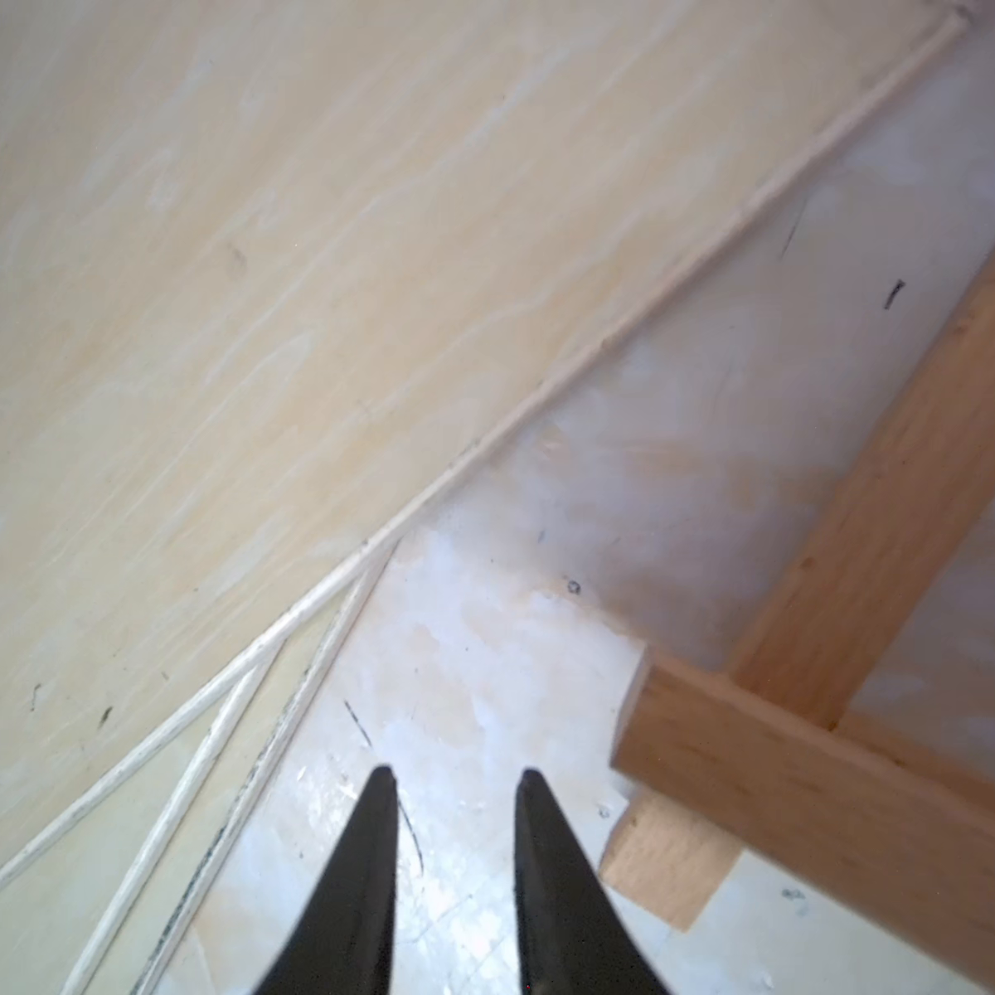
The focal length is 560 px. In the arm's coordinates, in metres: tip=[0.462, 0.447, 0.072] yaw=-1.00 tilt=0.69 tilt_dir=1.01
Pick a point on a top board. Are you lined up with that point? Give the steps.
Top board: at (180, 271)
Going straight down, the gripper lands at: (515, 729)
Offset right in the picture ≈ -0.114 m
Offset up in the picture ≈ 0.135 m
Picture right, in the arm's axes = (cos(yaw), sin(yaw)) = (cos(-1.00), sin(-1.00)) = (0.540, -0.841)
Picture up, in the arm's axes = (-sin(yaw), cos(yaw)) = (0.841, 0.540)
Move = offset right * picture right + offset up * picture up = -0.114 * (0.540, -0.841) + 0.135 * (0.841, 0.540) = (0.052, 0.169) m
New position = tip + move = (0.462, 0.447) + (0.052, 0.169) = (0.514, 0.616) m
Length of the move = sqrt(0.052^2 + 0.169^2) = 0.177 m
Lined up (within 0.02 m)? 0.177 >= 0.02, so no
